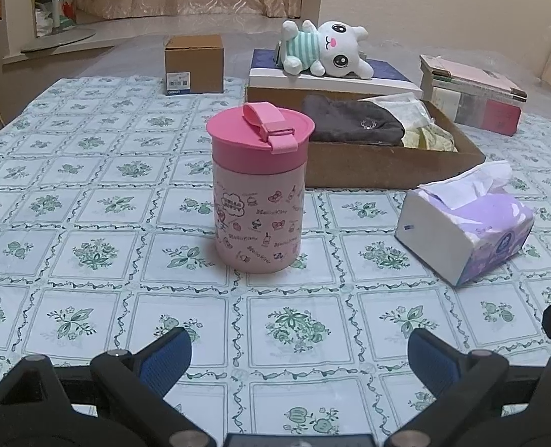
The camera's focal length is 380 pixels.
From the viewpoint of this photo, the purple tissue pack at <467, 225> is 31 centimeters away.
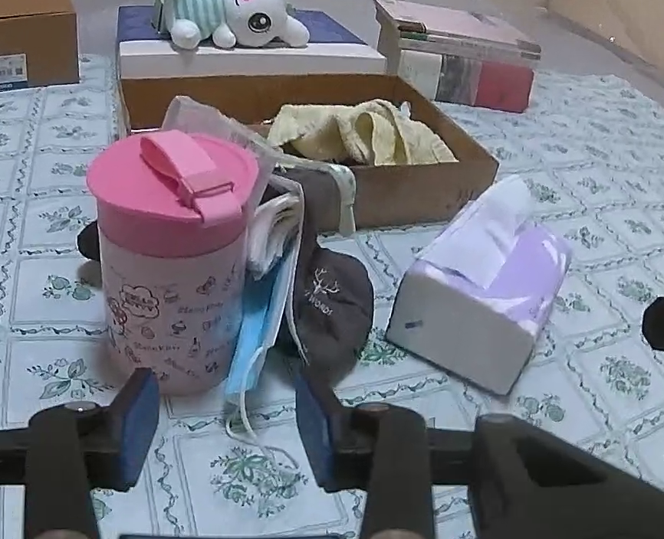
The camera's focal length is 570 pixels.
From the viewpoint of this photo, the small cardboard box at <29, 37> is 60 centimeters away.
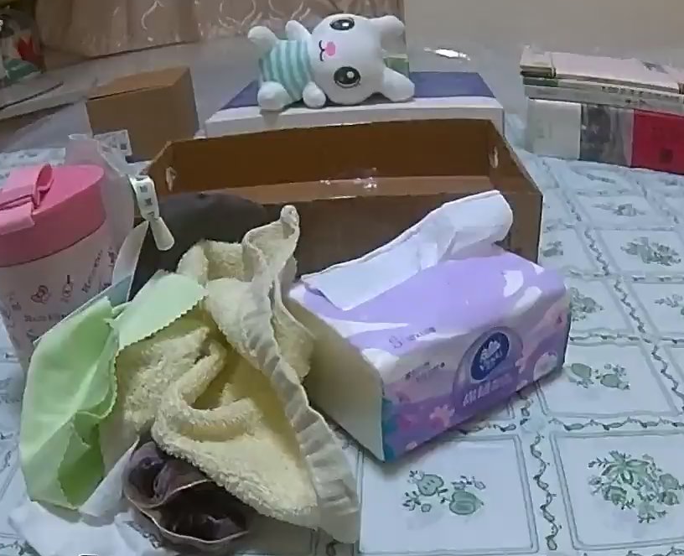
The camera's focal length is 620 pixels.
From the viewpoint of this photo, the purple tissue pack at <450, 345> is 29 centimeters away.
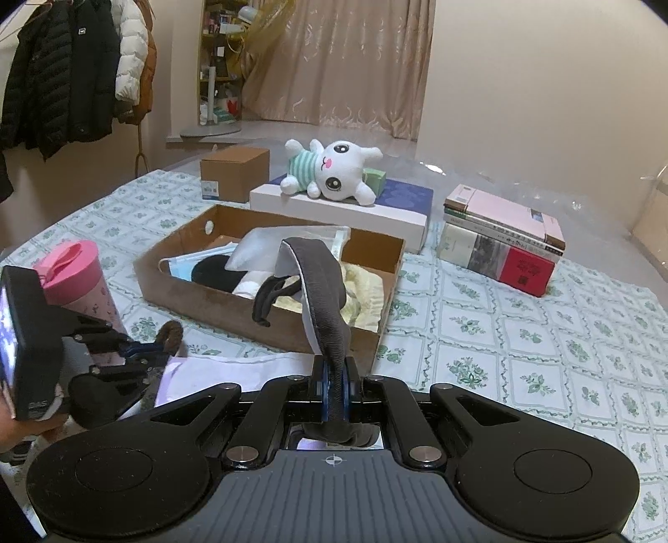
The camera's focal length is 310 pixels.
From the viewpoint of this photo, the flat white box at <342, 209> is 55 centimeters away.
